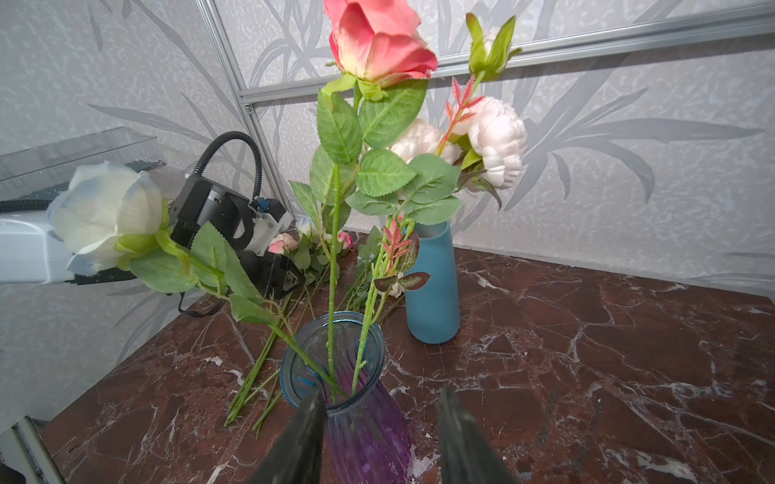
Question: Taking image rows numbered from the bottom, is the row of the blue vase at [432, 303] minus the row of the blue-white rose at [109, 205] positive or negative?
Answer: negative

Question: If the blue-white rose at [109, 205] gets towed away from the middle of the image, which side goes first, left or right?
Answer: left

Question: Reading the image from its top edge downward, does the blue vase come before the blue-white rose at [109, 205]?
Answer: no

Question: If a visual-servo error is the blue-white rose at [109, 205]'s pixel position minus the blue vase's, does the x part of that error point left or right?
Answer: left

